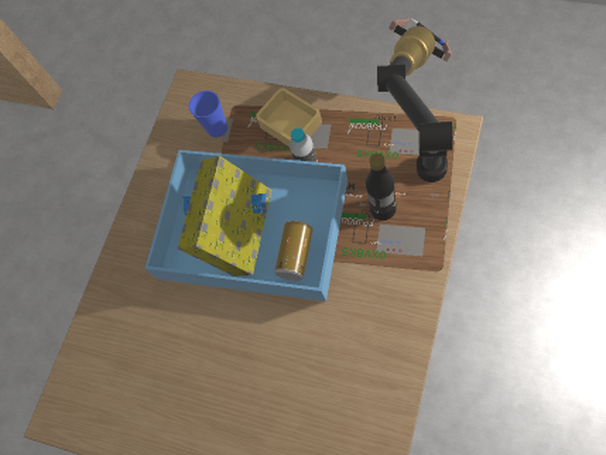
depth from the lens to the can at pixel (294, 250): 1.41 m
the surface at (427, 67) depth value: 2.41 m
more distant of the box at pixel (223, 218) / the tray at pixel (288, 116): the tray
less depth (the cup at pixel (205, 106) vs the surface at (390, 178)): the surface at (390, 178)
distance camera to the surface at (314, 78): 2.47 m
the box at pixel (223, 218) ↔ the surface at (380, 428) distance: 0.54 m
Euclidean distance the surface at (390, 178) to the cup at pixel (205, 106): 0.53 m
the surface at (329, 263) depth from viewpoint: 1.42 m
